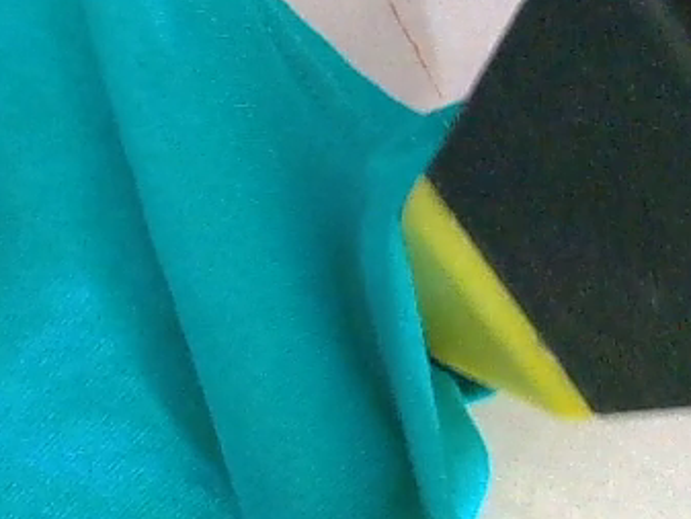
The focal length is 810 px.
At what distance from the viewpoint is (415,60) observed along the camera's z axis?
187mm

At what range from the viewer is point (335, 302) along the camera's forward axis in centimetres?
13.5

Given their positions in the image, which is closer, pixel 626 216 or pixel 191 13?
pixel 626 216

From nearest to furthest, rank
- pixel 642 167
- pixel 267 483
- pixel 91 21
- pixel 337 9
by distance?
pixel 642 167 → pixel 267 483 → pixel 91 21 → pixel 337 9

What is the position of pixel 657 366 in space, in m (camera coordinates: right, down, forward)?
(0.035, 0.012, 0.088)

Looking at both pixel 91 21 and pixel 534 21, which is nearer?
pixel 534 21

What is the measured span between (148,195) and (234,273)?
0.76 inches

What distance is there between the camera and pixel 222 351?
125 millimetres

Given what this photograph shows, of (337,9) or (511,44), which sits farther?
(337,9)

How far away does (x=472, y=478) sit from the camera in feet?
0.437

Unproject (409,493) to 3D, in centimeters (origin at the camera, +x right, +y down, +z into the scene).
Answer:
(1.0, 3.6, 12.4)

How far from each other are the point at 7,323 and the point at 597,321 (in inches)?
3.39

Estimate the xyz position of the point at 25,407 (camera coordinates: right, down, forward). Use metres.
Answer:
(-0.045, 0.021, 0.120)

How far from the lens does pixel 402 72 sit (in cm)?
18.3

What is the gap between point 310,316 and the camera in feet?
0.428

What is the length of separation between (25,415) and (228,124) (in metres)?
0.056

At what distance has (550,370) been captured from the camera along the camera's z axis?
9.6 cm

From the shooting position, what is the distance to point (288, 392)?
0.124 m

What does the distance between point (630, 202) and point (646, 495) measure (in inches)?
3.50

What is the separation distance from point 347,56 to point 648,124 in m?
0.110

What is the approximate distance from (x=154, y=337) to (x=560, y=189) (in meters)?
0.073

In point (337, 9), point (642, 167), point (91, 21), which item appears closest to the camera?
point (642, 167)

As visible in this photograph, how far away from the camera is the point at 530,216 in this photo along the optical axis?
8.9 cm
